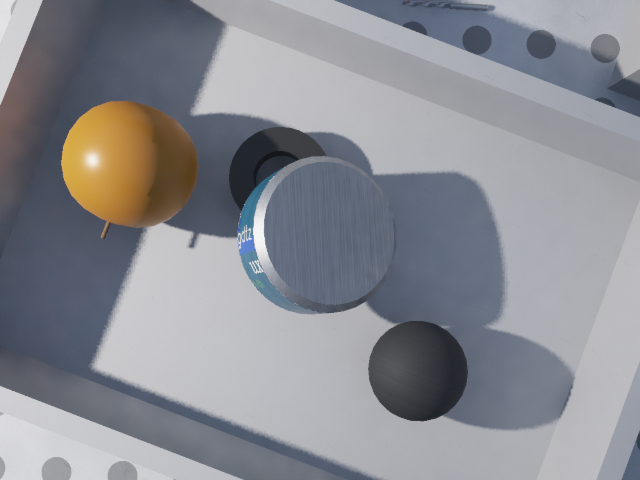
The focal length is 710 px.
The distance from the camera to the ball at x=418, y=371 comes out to 15.0 in.
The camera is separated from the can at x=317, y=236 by 14.7 in.
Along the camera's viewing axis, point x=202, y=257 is 17.2 in out.
